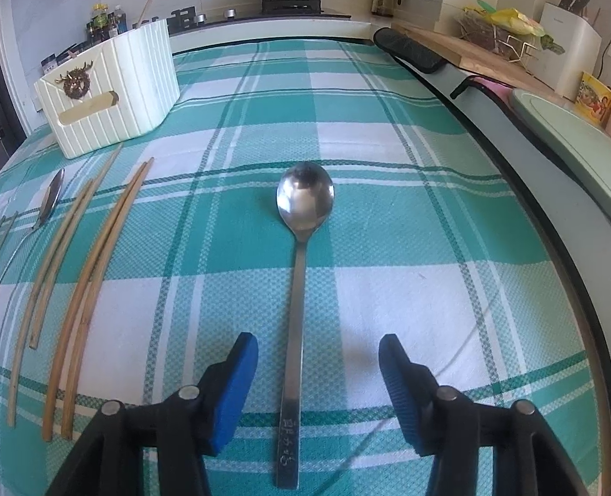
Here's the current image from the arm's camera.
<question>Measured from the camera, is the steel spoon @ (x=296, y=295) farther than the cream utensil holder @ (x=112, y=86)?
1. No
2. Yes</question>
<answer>1. No</answer>
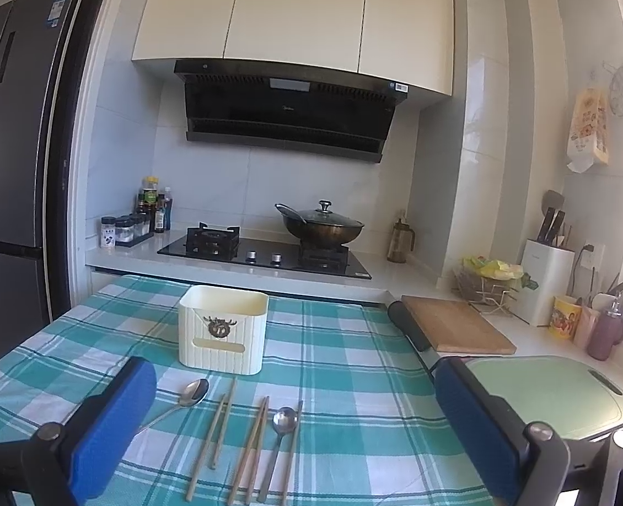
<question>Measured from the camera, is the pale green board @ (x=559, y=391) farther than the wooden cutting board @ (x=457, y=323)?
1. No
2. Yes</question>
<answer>1. No</answer>
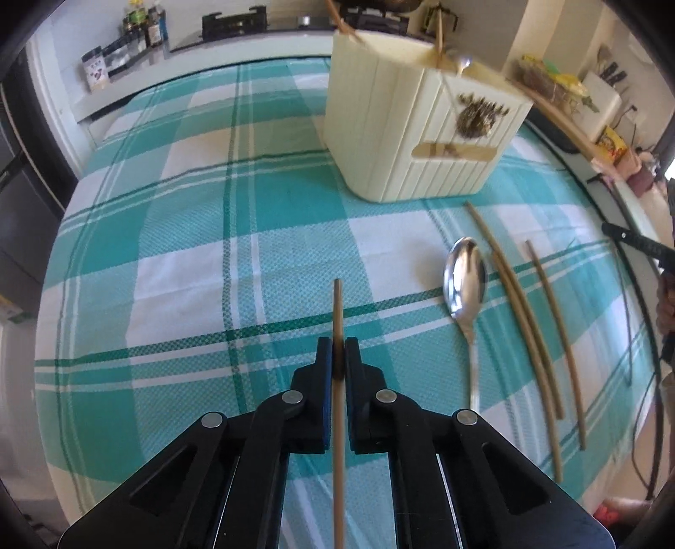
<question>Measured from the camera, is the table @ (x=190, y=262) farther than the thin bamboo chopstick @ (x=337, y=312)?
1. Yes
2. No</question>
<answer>1. Yes</answer>
